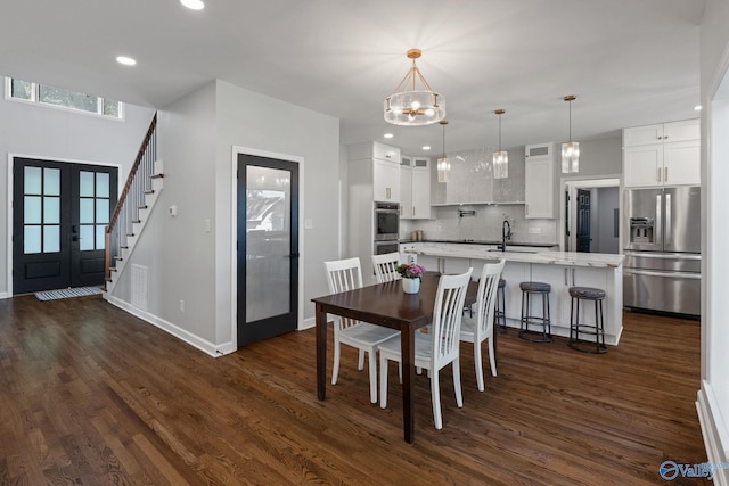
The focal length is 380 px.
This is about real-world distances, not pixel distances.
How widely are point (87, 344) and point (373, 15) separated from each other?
418 cm

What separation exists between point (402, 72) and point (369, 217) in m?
3.13

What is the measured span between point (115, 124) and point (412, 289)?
23.6 feet

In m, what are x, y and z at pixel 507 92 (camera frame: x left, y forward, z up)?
(-1.48, 3.94, 1.55)

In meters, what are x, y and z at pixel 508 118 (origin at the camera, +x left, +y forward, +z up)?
(-1.85, 4.89, 1.59)

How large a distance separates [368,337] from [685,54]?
3.34m

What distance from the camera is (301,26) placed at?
2643mm

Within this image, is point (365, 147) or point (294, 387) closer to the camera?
point (294, 387)

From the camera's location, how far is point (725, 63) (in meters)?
1.81

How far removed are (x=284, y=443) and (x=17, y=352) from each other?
3265 millimetres

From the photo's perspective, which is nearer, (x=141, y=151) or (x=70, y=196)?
(x=141, y=151)

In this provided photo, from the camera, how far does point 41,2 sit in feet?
7.85

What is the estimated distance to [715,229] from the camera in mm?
2230

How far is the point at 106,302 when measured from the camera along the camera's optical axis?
5941 millimetres

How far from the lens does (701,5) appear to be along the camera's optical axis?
2375mm

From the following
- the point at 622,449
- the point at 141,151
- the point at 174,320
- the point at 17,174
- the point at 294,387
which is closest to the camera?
the point at 622,449

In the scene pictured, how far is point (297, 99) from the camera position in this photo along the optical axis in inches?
165

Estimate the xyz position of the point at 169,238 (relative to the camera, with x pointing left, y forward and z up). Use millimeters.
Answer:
(2253, 4402, 53)

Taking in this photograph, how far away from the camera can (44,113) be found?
646cm

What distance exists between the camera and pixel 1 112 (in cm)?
605

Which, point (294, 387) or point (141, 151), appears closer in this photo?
point (294, 387)

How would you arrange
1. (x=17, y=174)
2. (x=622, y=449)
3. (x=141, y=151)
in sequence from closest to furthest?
(x=622, y=449) → (x=141, y=151) → (x=17, y=174)

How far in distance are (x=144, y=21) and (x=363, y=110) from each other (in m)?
2.53
